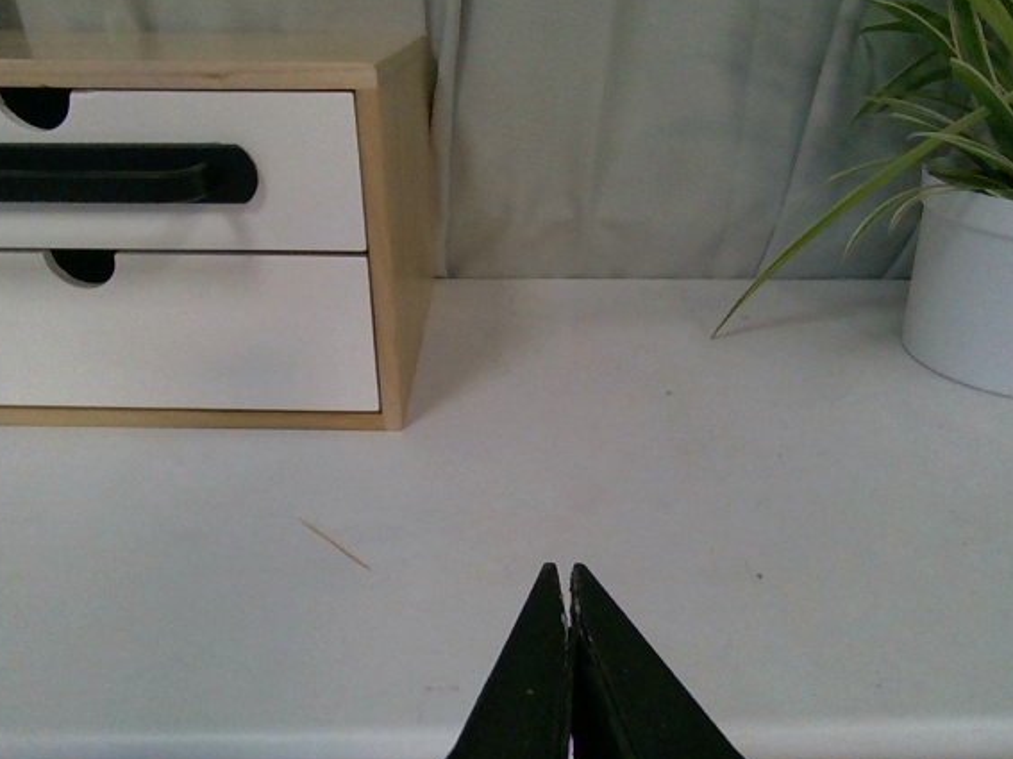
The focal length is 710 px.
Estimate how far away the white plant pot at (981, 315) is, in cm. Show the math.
Physical size ≈ 12.9 cm
Opposite edges: (976, 387), (1008, 200)
Size in the image = √((1008 − 976)² + (387 − 200)²) = 190 px
Distance = focal length × physical size ÷ size in the image = 710 × 12.9 ÷ 190 = 48.2 cm
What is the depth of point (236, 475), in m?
0.405
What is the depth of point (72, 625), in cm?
31.3
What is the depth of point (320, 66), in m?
0.330
